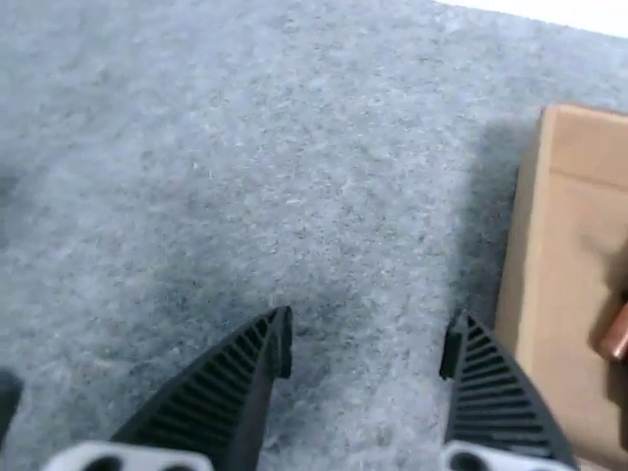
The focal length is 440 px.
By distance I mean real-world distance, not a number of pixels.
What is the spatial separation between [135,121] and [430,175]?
0.177 metres

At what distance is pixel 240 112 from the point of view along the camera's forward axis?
10.67 inches

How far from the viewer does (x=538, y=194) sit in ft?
0.599

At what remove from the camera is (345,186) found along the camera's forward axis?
0.782 ft

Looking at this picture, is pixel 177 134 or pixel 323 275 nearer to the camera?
pixel 323 275

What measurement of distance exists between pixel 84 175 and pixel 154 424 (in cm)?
20.4

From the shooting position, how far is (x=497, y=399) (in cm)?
8.9

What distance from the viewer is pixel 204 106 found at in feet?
0.900

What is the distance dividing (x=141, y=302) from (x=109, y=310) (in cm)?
1.4

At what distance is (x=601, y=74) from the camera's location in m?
0.285

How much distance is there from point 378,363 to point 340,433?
0.103ft

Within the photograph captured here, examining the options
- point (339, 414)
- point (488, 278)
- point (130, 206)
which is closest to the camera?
point (339, 414)

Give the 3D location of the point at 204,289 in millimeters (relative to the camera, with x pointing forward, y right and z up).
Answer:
(206, -56, -25)

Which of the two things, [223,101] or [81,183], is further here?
[223,101]

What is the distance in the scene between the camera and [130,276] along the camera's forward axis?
0.210 metres

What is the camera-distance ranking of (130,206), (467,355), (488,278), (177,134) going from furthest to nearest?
(177,134) > (130,206) > (488,278) > (467,355)

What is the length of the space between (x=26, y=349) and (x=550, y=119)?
0.842 feet

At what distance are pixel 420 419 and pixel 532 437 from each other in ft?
0.333

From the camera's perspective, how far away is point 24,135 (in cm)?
26.2

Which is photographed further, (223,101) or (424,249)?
(223,101)

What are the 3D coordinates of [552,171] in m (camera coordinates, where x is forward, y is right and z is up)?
(0.238, 0.122, 0.035)

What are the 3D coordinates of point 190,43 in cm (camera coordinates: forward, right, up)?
(31.0, -9.4, 13.4)

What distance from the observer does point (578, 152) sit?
0.738 ft
